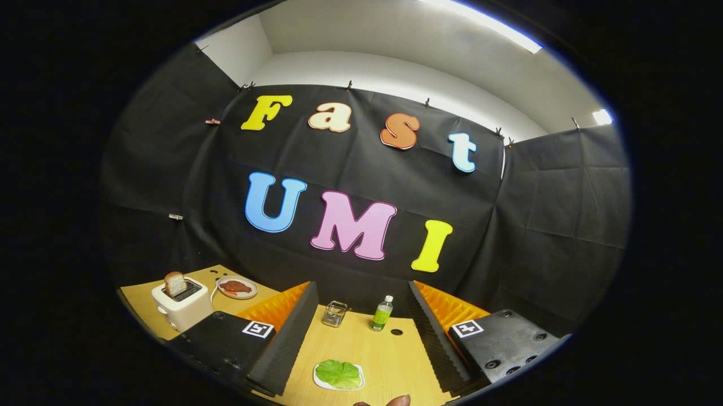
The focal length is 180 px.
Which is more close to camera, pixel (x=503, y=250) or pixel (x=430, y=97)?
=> pixel (x=503, y=250)
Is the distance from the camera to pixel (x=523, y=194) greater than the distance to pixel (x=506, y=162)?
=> No
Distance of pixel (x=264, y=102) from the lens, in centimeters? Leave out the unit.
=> 85.0
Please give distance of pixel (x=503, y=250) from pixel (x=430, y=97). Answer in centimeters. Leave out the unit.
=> 115.0
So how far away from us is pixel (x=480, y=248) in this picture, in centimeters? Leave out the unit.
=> 85.0
